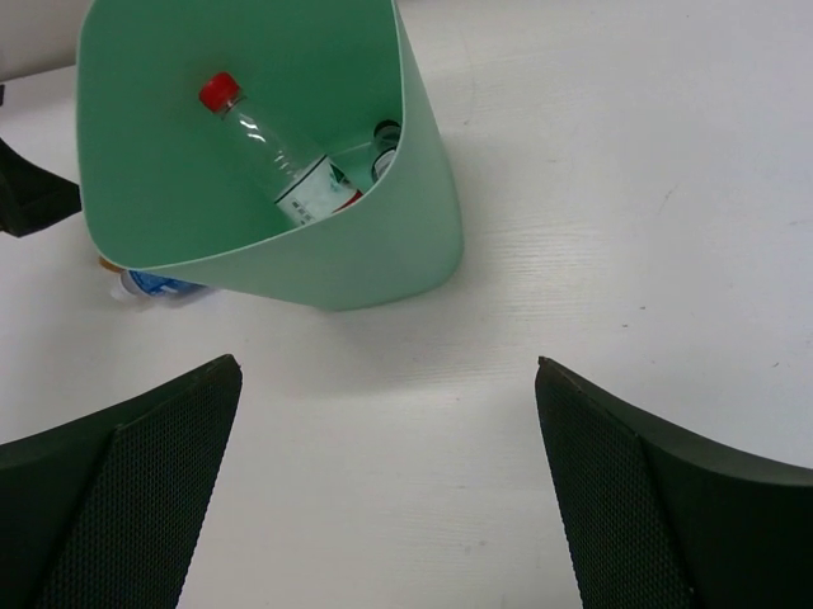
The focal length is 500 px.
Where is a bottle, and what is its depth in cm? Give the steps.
Location: (295, 174)
Opposite edges: (250, 169), (295, 129)
Apparent size = √((295 - 250)² + (169 - 129)²) = 60 px
True size ≈ 5.0 cm
Depth = focal length · true size / apparent size = 500 · 5.0 / 60 = 41.7 cm
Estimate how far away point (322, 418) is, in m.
0.508
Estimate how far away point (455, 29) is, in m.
0.528
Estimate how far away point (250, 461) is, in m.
0.524
